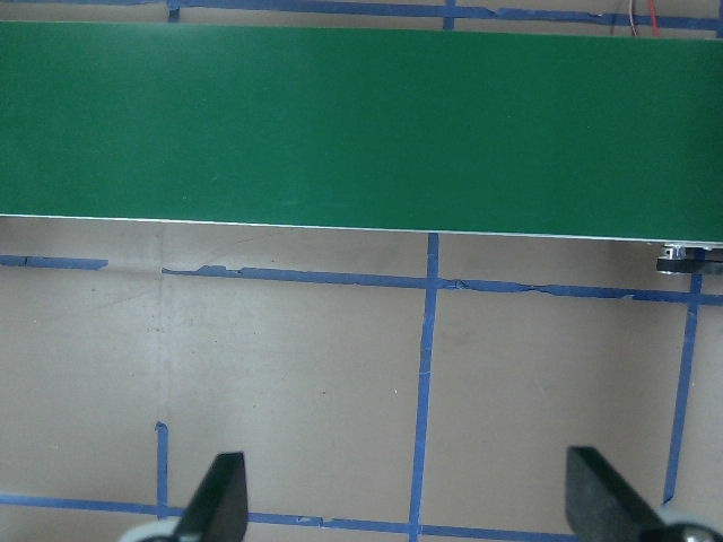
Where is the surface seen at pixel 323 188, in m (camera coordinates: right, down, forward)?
(-0.030, -0.064, 0.397)

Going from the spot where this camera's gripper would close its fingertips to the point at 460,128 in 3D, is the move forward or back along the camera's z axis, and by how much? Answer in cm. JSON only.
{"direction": "forward", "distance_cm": 23.1}

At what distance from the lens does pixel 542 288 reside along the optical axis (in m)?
0.472

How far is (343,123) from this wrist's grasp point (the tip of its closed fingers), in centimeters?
28.9

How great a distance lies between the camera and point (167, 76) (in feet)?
1.291

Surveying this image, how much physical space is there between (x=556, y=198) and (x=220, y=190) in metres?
0.253

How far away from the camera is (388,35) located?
1.270ft

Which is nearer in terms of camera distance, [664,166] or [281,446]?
[664,166]

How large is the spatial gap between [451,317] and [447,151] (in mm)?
158

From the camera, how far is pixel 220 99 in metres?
0.394

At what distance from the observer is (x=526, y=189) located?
39.2cm

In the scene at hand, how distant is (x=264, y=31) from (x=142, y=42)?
9.2 cm

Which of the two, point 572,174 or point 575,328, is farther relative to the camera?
point 575,328

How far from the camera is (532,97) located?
388 millimetres

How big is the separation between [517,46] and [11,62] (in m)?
0.381

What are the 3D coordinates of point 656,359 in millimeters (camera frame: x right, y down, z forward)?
(268, 79, 476)

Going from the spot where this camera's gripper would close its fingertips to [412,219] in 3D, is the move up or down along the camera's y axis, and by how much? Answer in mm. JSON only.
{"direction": "up", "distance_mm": 98}

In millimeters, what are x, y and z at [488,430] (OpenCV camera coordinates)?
(117, 148, 489)

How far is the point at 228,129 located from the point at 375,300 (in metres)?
0.193

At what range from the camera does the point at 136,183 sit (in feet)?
1.317

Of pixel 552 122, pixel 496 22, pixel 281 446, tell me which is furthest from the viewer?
pixel 281 446

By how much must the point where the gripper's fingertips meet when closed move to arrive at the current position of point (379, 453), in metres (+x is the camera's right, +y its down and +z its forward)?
(0.003, 0.113, 0.334)

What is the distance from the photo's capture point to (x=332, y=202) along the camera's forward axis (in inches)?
15.62

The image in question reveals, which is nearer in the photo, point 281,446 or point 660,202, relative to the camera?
point 660,202

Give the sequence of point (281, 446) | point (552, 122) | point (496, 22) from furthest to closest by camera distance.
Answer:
point (281, 446)
point (496, 22)
point (552, 122)

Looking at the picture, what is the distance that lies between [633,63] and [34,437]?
613mm

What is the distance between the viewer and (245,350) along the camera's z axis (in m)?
0.486
